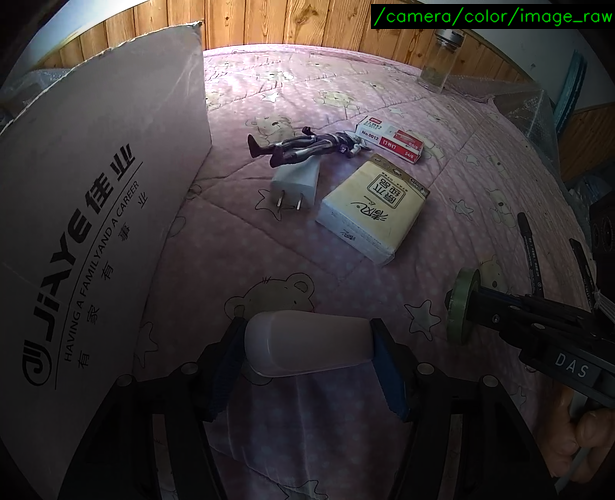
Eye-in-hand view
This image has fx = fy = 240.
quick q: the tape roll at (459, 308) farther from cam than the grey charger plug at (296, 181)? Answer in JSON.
{"answer": false}
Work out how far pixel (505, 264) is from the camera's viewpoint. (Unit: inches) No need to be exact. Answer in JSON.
{"answer_in": 7}
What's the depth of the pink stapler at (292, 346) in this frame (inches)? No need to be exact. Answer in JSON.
{"answer_in": 3}
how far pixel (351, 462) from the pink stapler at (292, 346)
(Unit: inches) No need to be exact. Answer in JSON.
{"answer_in": 4}
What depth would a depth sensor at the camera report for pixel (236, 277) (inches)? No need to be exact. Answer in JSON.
{"answer_in": 6}
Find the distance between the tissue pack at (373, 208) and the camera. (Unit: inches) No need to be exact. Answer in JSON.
{"answer_in": 6}
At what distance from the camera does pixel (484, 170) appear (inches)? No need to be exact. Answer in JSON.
{"answer_in": 10}
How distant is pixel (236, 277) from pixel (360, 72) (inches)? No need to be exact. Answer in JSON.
{"answer_in": 20}
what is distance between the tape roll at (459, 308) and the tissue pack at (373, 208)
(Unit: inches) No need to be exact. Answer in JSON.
{"answer_in": 3}
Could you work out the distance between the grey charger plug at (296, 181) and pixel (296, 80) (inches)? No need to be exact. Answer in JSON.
{"answer_in": 11}
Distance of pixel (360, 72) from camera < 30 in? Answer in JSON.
{"answer": true}
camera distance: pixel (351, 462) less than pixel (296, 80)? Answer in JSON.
{"answer": true}
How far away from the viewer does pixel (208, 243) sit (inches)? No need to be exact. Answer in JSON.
{"answer_in": 6}
